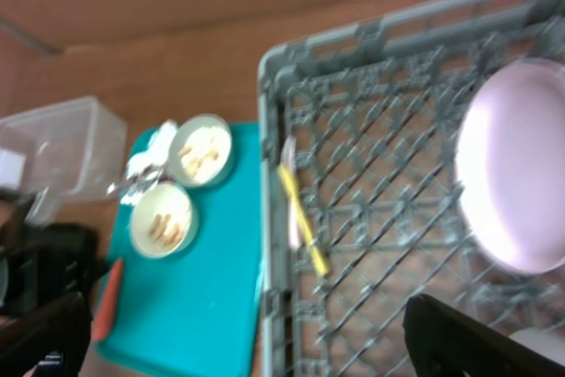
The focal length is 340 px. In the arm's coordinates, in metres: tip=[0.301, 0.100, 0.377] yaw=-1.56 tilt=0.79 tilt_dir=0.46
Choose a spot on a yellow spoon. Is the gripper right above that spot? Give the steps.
Yellow spoon: pixel (290, 184)
Going straight down, the gripper lands at: (369, 286)
Error right in the image ≈ -0.086 m
Error up in the image ≈ 0.131 m
Image right, in the arm's axes = (cos(yaw), sin(yaw)) = (cos(-1.56), sin(-1.56)) = (0.011, -1.000)
Image up, in the arm's axes = (-sin(yaw), cos(yaw)) = (1.000, 0.011)
Move = error right × image right + error up × image up = -0.086 × (0.011, -1.000) + 0.131 × (1.000, 0.011) = (0.130, 0.087) m
Target = tip + move = (0.301, 0.100) + (0.130, 0.087) = (0.431, 0.187) m
Distance to move = √(0.130² + 0.087²) = 0.156 m
Lined up (within 0.02 m)? 0.156 ≥ 0.02, so no
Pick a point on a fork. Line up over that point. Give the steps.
Fork: pixel (288, 156)
Going straight down, the gripper lands at: (369, 286)
Error right in the image ≈ -0.094 m
Error up in the image ≈ 0.179 m
Image right, in the arm's axes = (cos(yaw), sin(yaw)) = (cos(-1.56), sin(-1.56)) = (0.011, -1.000)
Image up, in the arm's axes = (-sin(yaw), cos(yaw)) = (1.000, 0.011)
Move = error right × image right + error up × image up = -0.094 × (0.011, -1.000) + 0.179 × (1.000, 0.011) = (0.178, 0.096) m
Target = tip + move = (0.301, 0.100) + (0.178, 0.096) = (0.479, 0.196) m
Distance to move = √(0.178² + 0.096²) = 0.202 m
Lined up to begin with (within 0.02 m)? 0.202 ≥ 0.02, so no
